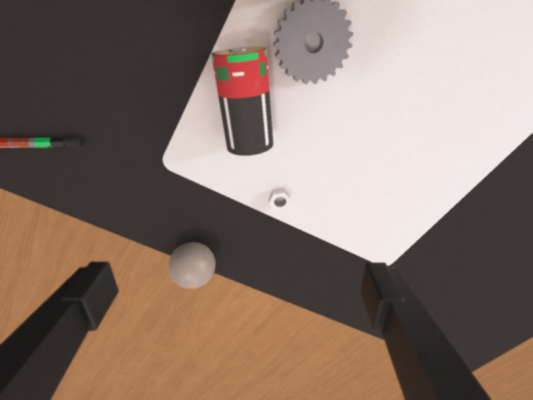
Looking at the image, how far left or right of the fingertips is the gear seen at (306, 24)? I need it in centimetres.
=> Best guess: 3.2 centimetres right.
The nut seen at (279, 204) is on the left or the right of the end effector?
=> The nut seen at (279, 204)? right.
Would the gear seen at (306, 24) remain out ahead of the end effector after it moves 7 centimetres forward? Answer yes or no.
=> Yes
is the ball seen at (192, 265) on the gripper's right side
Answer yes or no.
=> No
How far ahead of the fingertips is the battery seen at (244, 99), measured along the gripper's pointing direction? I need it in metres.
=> 0.111 metres more.
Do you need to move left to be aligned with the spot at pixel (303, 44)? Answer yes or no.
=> No
